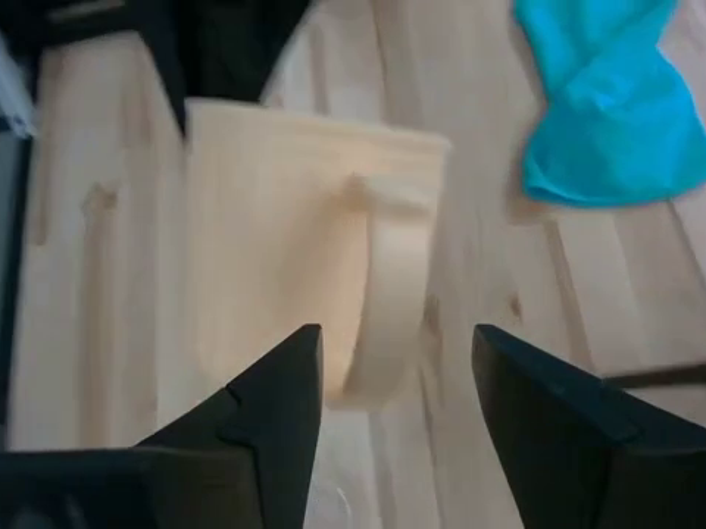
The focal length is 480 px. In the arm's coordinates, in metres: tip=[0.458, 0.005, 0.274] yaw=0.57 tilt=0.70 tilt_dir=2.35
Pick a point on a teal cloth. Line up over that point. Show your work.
Teal cloth: at (622, 152)
Going straight down, the gripper lands at: (410, 345)
Error right in the image ≈ 0.154 m
Error up in the image ≈ 0.189 m
Image right, in the arm's axes = (cos(yaw), sin(yaw)) = (cos(0.57), sin(0.57)) = (0.842, 0.540)
Image up, in the arm's axes = (-sin(yaw), cos(yaw)) = (-0.540, 0.842)
Move = error right * image right + error up * image up = 0.154 * (0.842, 0.540) + 0.189 * (-0.540, 0.842) = (0.028, 0.242) m
Goal = tip + move = (0.458, 0.005) + (0.028, 0.242) = (0.486, 0.247) m
Distance to move = sqrt(0.028^2 + 0.242^2) = 0.244 m
Lined up before the move (within 0.02 m)? 0.244 >= 0.02, so no
